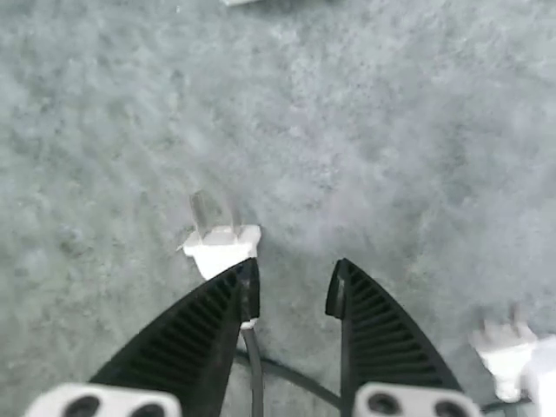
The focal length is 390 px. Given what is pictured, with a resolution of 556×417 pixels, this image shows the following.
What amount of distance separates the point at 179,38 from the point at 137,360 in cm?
8.7

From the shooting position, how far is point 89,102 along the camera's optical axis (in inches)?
4.66

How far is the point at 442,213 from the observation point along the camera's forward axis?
147mm

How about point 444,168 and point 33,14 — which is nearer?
point 33,14

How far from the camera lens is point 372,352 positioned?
88 millimetres

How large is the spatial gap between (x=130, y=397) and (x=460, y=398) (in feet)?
0.197

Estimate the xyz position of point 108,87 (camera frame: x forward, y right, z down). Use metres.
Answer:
(0.117, -0.053, -0.036)

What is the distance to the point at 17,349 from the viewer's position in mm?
150

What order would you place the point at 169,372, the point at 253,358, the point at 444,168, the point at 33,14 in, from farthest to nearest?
the point at 253,358, the point at 444,168, the point at 33,14, the point at 169,372

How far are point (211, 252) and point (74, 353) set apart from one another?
7.3 cm

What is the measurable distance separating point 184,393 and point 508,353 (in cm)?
14.5

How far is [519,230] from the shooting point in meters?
0.155

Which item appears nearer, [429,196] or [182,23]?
[182,23]

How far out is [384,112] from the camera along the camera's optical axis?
0.129 m

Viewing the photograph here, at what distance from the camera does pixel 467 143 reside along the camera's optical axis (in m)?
0.137

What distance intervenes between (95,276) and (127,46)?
0.080 meters

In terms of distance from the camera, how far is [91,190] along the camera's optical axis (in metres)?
0.129

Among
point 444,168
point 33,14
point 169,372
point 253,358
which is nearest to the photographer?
point 169,372

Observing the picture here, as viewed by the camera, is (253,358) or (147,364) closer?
(147,364)

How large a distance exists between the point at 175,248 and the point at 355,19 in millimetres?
96

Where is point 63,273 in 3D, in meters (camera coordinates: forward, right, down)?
(0.140, -0.079, 0.023)

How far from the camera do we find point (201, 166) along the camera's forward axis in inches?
5.11

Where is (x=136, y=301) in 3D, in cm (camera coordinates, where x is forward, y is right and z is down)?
(14.8, -5.6, 3.5)
